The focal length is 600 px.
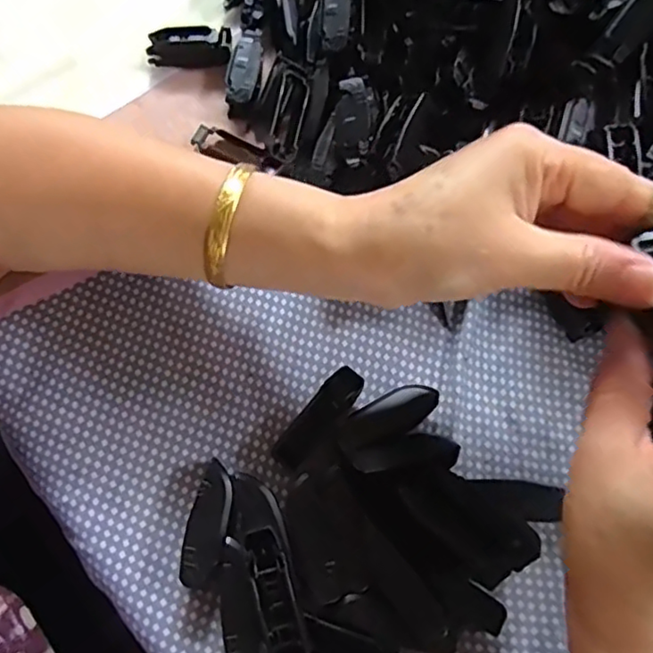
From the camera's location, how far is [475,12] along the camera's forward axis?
12.45 inches

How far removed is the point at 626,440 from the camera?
210 millimetres

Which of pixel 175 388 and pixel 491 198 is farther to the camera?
pixel 175 388

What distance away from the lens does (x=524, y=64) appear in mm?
312

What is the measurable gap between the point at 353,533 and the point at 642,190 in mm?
175

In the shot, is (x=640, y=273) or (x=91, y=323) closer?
(x=640, y=273)

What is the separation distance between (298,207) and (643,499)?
15.0 centimetres

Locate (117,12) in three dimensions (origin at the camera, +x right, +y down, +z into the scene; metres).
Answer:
(-0.127, -0.190, 0.353)

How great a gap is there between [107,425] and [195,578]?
85 mm

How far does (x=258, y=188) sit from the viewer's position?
9.25 inches

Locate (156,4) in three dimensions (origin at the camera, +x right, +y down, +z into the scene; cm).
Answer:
(-10.4, -19.7, 35.9)

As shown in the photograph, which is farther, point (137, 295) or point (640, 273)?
point (137, 295)

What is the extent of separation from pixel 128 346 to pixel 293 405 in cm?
8.9

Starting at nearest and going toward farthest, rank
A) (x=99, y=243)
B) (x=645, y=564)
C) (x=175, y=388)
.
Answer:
(x=645, y=564) → (x=99, y=243) → (x=175, y=388)

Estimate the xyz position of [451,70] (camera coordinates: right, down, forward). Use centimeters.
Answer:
(6.2, -12.8, 30.8)

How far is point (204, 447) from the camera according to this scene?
0.288 m

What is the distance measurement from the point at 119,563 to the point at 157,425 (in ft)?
0.215

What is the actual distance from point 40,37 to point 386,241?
279 mm

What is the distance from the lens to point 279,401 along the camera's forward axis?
296 mm

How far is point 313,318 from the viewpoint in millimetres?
313

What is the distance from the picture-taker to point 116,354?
0.968ft

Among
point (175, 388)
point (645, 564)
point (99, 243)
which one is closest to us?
point (645, 564)

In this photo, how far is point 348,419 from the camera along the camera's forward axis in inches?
11.27
